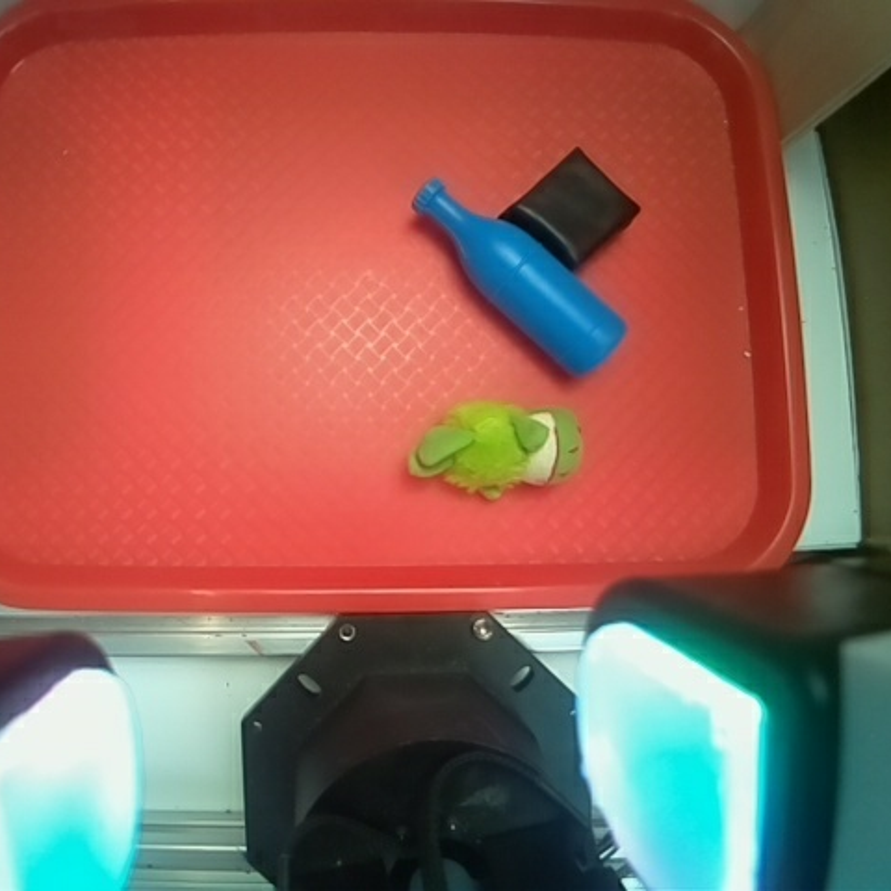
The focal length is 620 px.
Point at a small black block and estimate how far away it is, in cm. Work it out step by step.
Location: (578, 206)
Edge pixels: (539, 182), (602, 245)
Span in pixels = √((602 - 539)² + (245 - 182)²) = 89 px
Real span ≈ 4.0 cm
Distance from the camera = focal length · real span / span in pixels = 620 · 4.0 / 89 = 27.9 cm
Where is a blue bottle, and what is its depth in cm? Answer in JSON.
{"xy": [524, 281], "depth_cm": 26.2}
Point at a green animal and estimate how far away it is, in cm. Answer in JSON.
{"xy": [496, 446], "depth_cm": 24.8}
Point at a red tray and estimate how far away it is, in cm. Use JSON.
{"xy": [173, 539], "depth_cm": 28.1}
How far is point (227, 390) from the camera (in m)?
0.284
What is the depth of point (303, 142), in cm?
29.1
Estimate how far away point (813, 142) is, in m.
0.301
